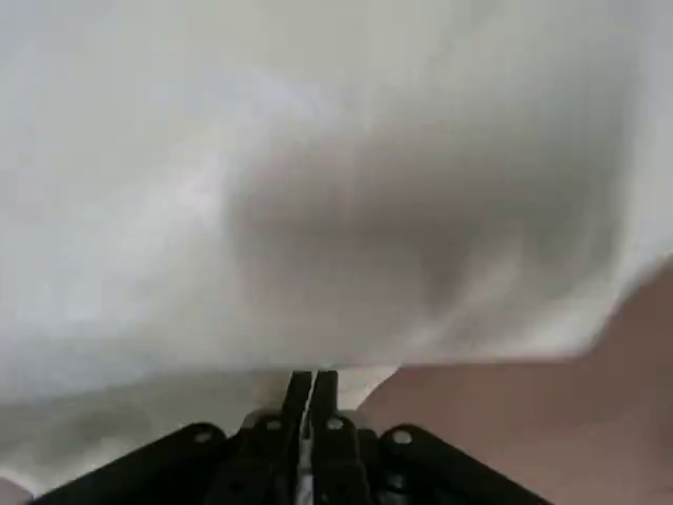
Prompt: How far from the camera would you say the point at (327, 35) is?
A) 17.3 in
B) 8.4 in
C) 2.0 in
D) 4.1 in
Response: D)

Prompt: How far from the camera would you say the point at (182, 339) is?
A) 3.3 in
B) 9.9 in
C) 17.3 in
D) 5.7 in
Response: D)

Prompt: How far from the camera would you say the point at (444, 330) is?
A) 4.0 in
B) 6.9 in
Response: B)

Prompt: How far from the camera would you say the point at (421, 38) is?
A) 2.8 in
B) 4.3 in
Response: B)

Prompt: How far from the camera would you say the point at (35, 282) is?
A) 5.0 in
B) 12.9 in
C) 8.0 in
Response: A)

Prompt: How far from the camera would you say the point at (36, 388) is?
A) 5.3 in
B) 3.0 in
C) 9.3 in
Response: A)

